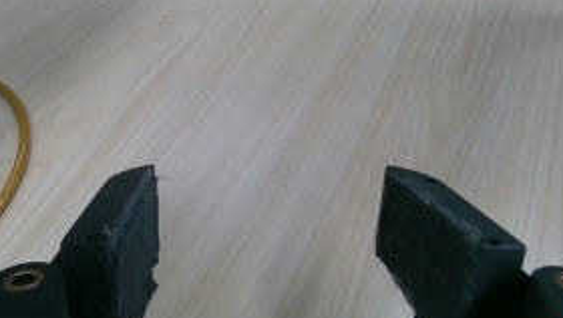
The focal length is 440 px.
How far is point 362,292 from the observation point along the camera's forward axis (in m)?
0.175

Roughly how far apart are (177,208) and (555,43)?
0.251 m

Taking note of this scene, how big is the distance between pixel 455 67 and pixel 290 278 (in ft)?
0.550

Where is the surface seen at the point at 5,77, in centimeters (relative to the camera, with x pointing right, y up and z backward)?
(-16.2, 4.8, -23.9)

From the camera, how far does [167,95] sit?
0.238 meters

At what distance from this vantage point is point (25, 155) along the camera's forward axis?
20.2 centimetres

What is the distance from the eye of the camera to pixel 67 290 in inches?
2.68

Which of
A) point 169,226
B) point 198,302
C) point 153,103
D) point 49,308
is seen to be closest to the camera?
point 49,308

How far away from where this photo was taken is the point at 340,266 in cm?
18.2

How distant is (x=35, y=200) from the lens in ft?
0.622

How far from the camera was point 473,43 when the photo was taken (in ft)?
0.932

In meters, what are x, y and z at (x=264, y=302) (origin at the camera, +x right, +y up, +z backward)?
(-0.007, -0.056, -0.169)

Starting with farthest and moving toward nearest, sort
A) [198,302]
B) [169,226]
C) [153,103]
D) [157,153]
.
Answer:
[153,103] > [157,153] > [169,226] > [198,302]

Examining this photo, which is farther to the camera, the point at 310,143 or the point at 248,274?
the point at 310,143

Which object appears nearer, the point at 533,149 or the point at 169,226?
the point at 169,226

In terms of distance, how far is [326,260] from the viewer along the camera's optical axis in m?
0.183

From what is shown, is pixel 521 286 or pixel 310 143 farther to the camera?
pixel 310 143

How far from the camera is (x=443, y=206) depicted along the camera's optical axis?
8.6 centimetres

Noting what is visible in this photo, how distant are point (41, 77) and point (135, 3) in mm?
89

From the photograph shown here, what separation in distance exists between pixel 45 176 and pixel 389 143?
17.0 cm

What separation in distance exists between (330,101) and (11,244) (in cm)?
17.2

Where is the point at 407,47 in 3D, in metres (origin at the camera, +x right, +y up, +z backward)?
(0.075, 0.068, -0.278)
